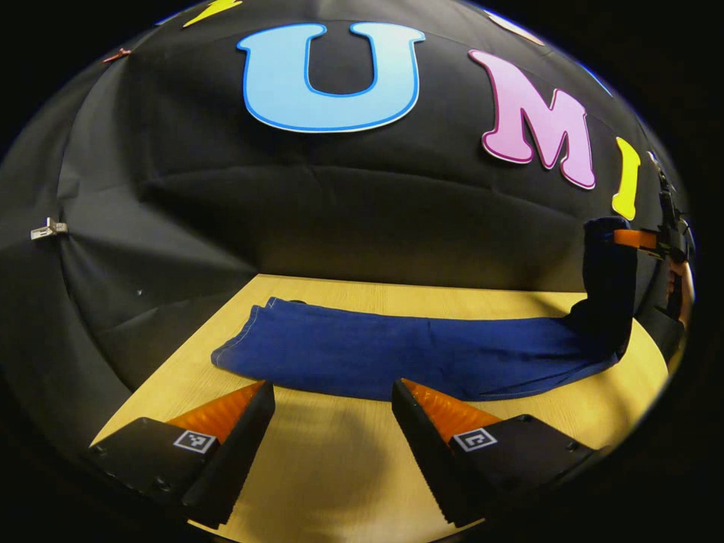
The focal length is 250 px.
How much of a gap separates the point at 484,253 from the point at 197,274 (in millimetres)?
680

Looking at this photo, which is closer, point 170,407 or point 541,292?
point 170,407

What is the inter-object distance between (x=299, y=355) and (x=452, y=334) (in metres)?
0.259

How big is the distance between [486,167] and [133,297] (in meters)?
0.852

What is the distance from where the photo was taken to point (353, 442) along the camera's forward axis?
0.656 feet

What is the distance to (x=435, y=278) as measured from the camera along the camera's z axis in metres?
0.542

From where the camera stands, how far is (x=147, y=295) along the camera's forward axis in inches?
16.89

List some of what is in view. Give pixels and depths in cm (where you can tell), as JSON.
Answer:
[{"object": "light wooden table", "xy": [334, 467]}, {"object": "jeans", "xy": [394, 354], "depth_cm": 34.3}, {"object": "near-black wall", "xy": [191, 226], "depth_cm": 44.5}]

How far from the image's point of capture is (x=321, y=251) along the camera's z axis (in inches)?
19.83

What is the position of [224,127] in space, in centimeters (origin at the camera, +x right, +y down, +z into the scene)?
(-24.6, -31.2, 32.1)

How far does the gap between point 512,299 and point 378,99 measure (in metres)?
0.582

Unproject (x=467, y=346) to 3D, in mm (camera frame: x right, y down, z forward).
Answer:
(179, 139, 357)

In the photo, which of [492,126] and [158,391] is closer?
[158,391]

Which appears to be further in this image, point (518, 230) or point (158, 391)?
point (518, 230)

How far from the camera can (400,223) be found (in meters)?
0.449

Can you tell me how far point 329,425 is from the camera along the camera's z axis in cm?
22.0

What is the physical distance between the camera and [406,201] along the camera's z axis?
16.40 inches

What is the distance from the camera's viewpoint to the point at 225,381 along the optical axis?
256 mm
